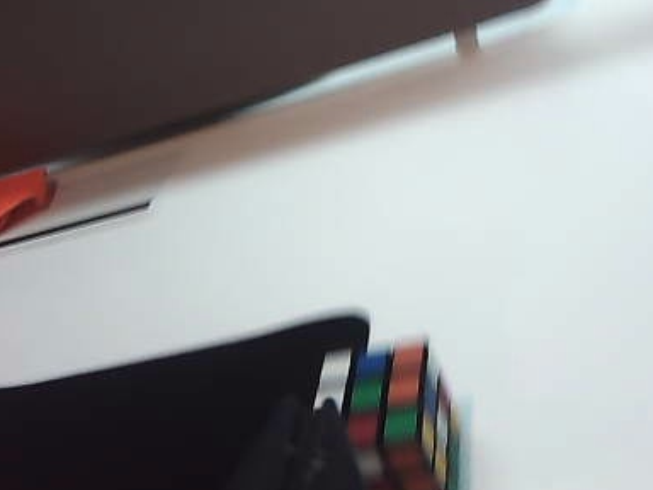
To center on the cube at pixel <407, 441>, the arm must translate right.
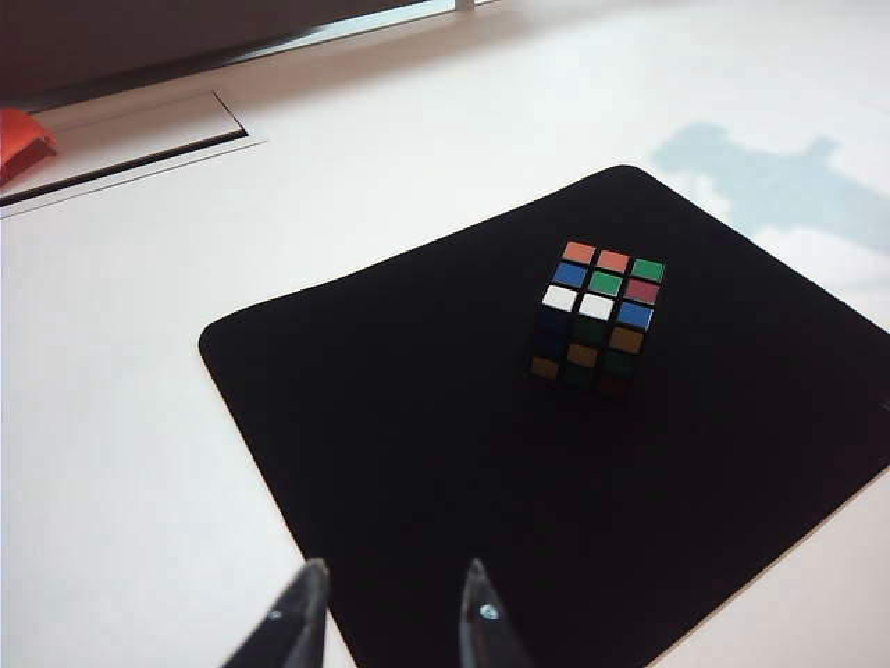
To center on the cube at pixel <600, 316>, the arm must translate right.
